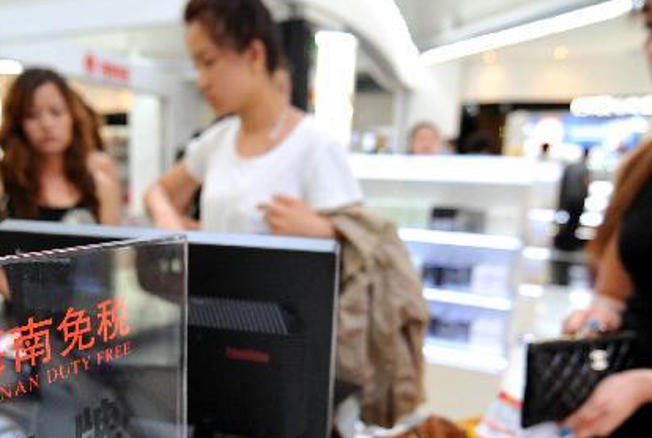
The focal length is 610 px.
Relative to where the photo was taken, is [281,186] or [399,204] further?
[399,204]

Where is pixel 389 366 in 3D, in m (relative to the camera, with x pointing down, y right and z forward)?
(0.28, 0.11, 1.16)

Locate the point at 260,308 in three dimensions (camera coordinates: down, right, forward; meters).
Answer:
(0.12, -0.09, 0.82)

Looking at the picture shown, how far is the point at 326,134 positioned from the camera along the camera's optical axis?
4.57 feet

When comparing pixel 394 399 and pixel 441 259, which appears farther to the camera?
pixel 441 259

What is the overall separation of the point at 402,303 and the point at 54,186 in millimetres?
1425

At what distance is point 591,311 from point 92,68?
648 cm

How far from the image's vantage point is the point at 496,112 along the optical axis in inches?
491

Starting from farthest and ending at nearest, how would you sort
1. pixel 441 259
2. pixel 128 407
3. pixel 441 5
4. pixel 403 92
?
pixel 403 92
pixel 441 5
pixel 441 259
pixel 128 407

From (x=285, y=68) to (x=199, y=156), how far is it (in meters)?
0.30

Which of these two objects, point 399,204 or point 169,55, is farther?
point 169,55

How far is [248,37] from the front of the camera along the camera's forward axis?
1.31 m

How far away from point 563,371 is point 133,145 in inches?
414

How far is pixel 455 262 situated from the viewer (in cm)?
352

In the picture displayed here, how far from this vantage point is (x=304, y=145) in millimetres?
1357

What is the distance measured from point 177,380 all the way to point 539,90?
12.3 m

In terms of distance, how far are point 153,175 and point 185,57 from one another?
203 cm

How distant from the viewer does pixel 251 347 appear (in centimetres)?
81

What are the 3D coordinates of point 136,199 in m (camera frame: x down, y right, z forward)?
(-0.34, -3.26, 10.24)

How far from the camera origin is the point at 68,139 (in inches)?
81.3

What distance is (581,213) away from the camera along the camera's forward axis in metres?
8.81

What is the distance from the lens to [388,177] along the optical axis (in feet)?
12.2

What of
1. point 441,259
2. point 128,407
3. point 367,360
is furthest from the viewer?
point 441,259
